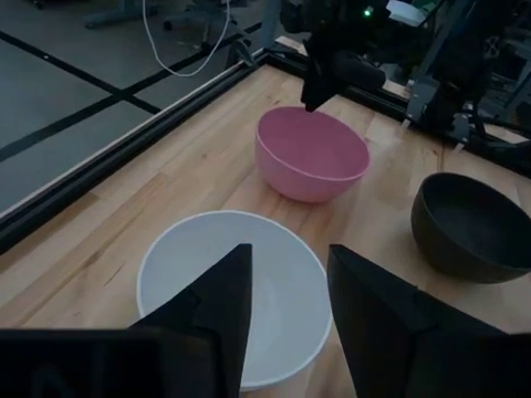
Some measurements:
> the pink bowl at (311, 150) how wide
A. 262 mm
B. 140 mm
B
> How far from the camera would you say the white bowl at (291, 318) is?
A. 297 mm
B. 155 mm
A
